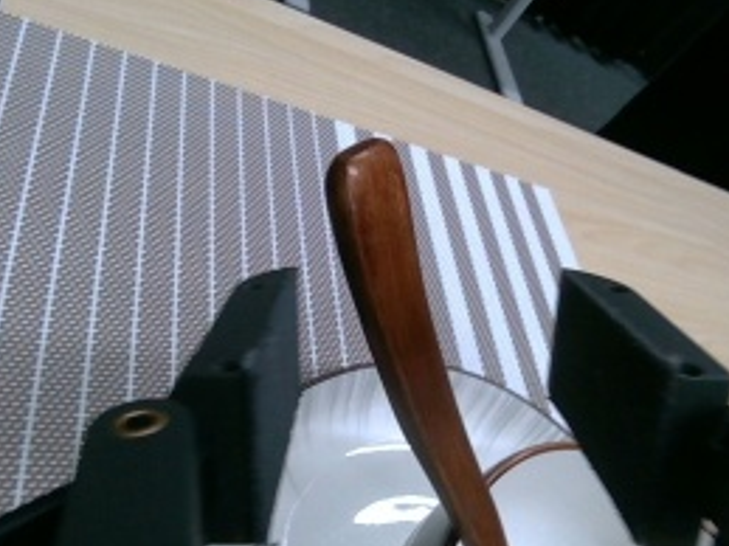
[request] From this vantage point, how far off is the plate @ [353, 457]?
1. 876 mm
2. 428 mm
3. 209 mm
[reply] 3.
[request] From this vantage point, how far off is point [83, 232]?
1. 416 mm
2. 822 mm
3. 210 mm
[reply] 3.
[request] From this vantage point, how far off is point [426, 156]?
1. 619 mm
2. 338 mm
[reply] 2.
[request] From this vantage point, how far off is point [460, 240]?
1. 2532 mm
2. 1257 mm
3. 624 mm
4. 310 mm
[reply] 4.
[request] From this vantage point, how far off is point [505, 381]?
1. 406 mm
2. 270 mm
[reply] 2.
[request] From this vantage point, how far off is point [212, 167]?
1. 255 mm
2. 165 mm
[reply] 1.
